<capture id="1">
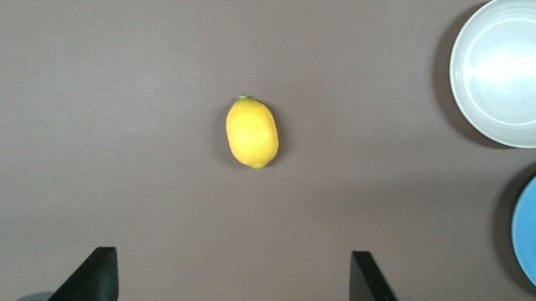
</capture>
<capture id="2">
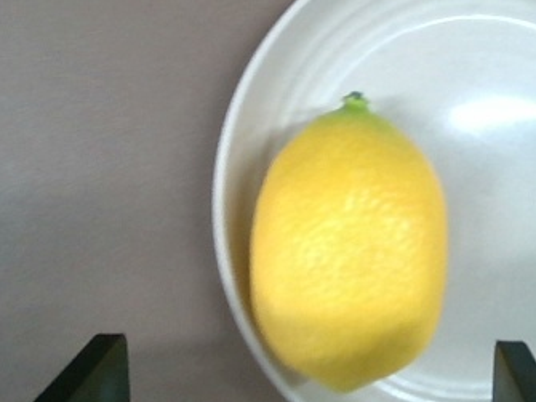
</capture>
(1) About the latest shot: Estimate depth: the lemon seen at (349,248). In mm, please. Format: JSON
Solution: {"estimate_mm": 174}
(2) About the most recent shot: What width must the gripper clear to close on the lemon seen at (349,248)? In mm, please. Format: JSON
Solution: {"estimate_mm": 60}
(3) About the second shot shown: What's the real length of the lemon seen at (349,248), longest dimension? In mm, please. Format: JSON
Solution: {"estimate_mm": 95}
